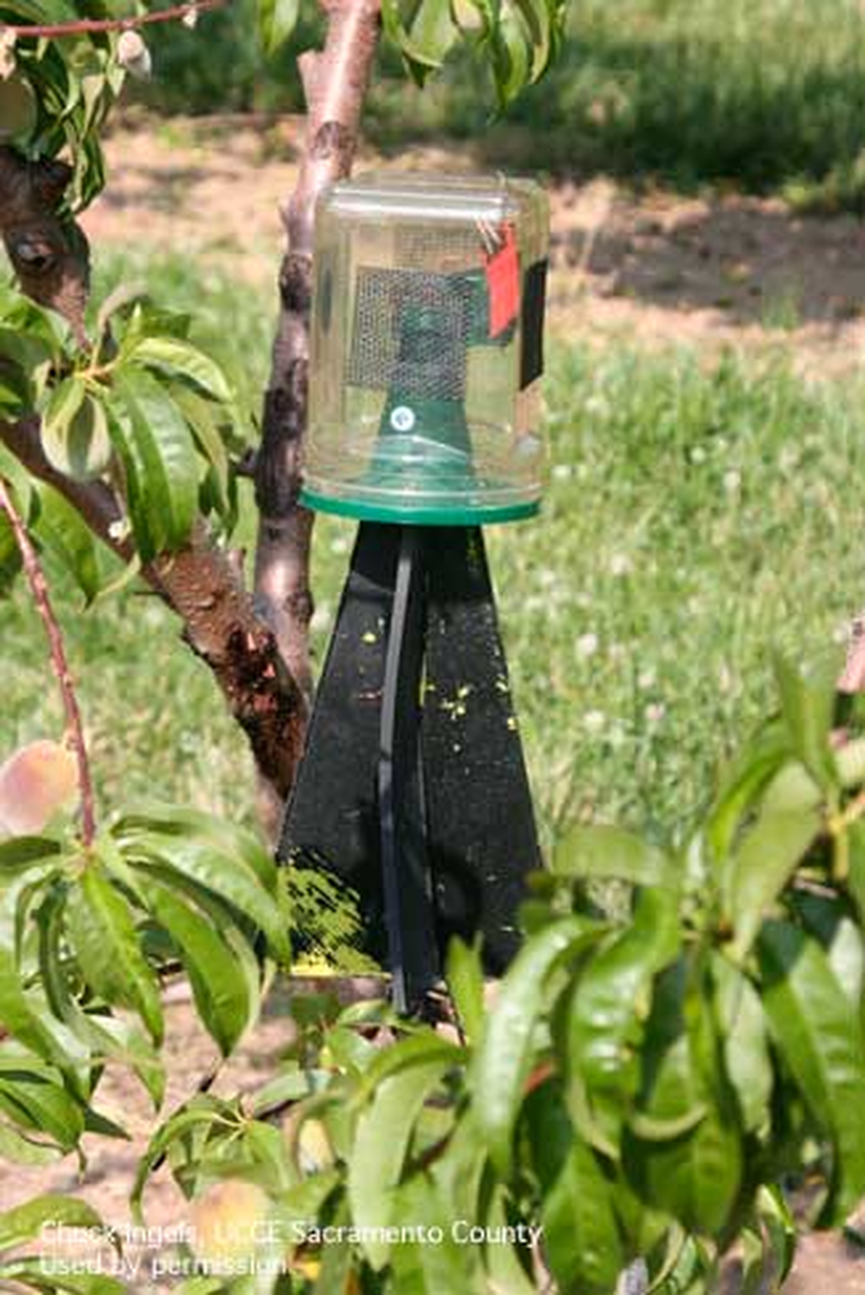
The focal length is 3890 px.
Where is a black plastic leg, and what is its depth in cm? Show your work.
Location: (406, 791)
Edge pixels: (406, 527), (406, 1008)
Span in pixels = 1008 - 527 = 481 px
Real span ≈ 21.5 cm
Distance from the camera = focal length × real span / span in pixels = 3890 × 21.5 / 481 = 173.9 cm
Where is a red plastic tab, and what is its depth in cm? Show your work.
Location: (503, 284)
Edge pixels: (495, 336), (506, 225)
Span in pixels = √((506 - 495)² + (336 - 225)²) = 112 px
Real span ≈ 4.9 cm
Distance from the camera = focal length × real span / span in pixels = 3890 × 4.9 / 112 = 170.2 cm
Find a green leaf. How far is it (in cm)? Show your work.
Location: (686, 1111)
Edge pixels: (678, 965), (691, 1230)
Span in pixels = √((691 - 678)² + (1230 - 965)²) = 265 px
Real span ≈ 8.4 cm
Distance from the camera = focal length × real span / span in pixels = 3890 × 8.4 / 265 = 123.3 cm
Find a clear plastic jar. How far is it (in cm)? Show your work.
Location: (427, 350)
Edge pixels: (419, 521), (437, 175)
Span in pixels = √((437 - 419)² + (521 - 175)²) = 346 px
Real span ≈ 15.5 cm
Distance from the camera = focal length × real span / span in pixels = 3890 × 15.5 / 346 = 174.3 cm
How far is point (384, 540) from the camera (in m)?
1.734
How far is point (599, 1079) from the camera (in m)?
1.224
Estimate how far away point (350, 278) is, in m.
1.750
